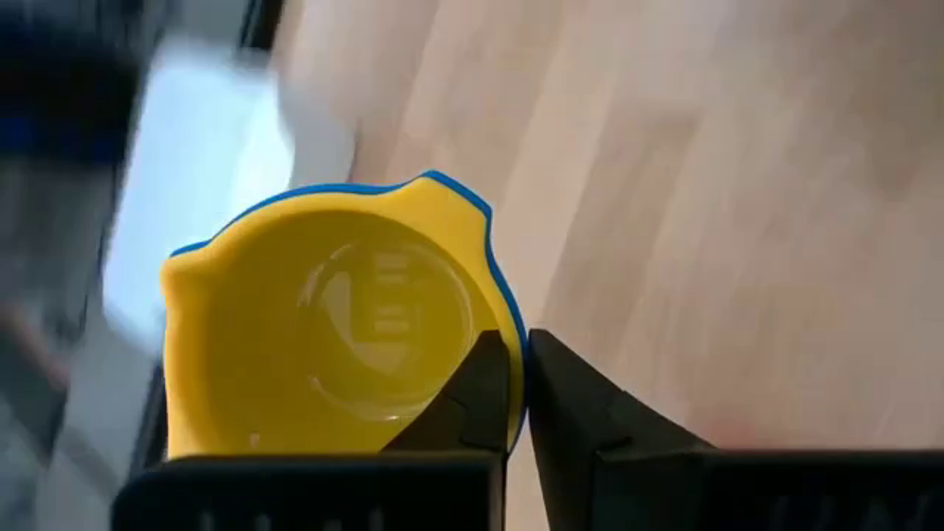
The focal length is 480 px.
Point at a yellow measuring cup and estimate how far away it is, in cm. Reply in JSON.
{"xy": [339, 295], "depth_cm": 12.7}
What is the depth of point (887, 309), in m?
0.209
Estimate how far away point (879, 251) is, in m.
0.211
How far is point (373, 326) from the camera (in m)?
0.128
